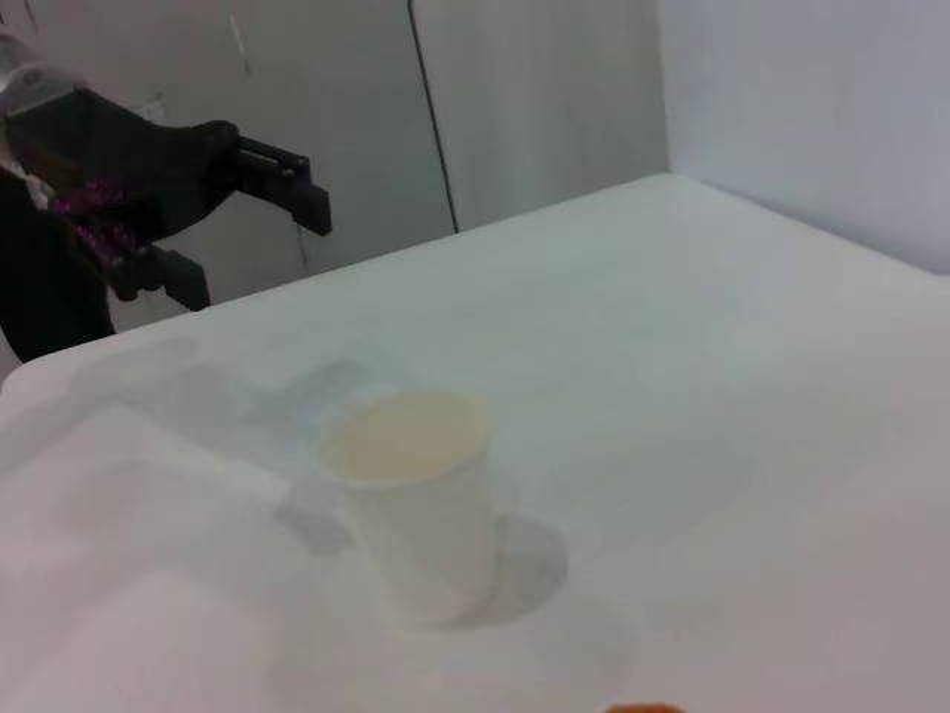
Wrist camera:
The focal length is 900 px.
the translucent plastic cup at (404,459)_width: 5.9 cm
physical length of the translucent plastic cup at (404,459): 9.8 cm
